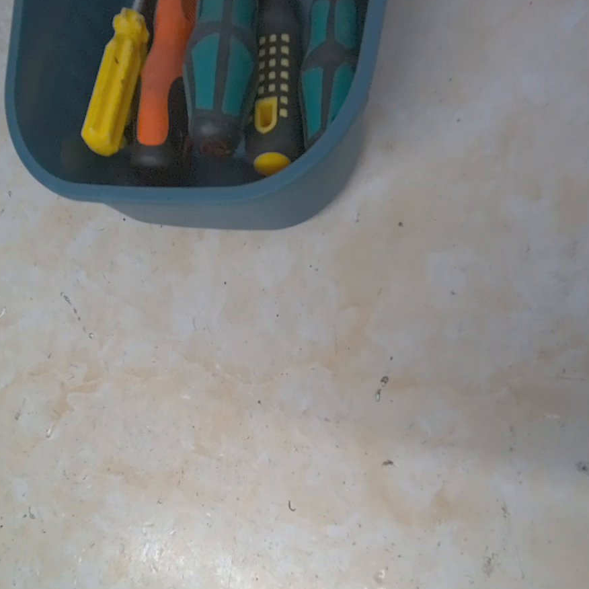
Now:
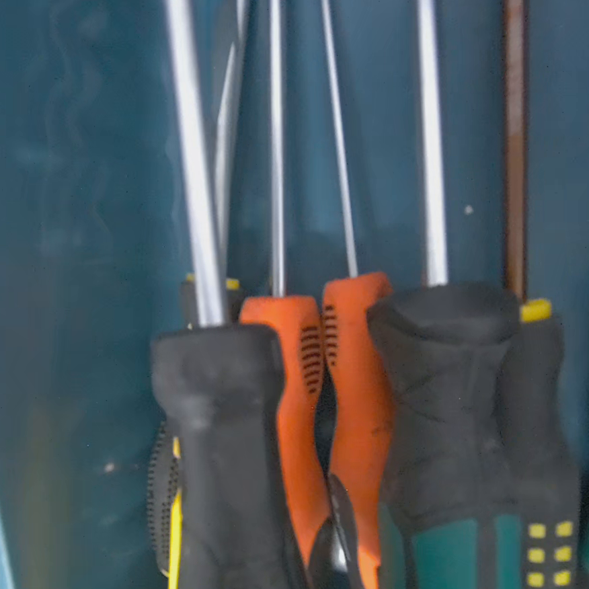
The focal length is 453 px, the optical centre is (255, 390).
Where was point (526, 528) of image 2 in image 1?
[265, 26]
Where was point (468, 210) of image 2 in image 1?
out of view
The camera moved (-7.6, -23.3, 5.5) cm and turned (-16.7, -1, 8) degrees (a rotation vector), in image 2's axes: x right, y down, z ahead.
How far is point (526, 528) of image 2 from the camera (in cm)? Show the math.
In image 1: (265, 26)
Lens distortion: small, but non-square pixels can throw off triangulation
Depth ~ 9.7 cm
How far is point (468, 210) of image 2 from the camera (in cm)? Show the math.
In image 1: out of view, so can't triangulate
Depth ~ 10.6 cm
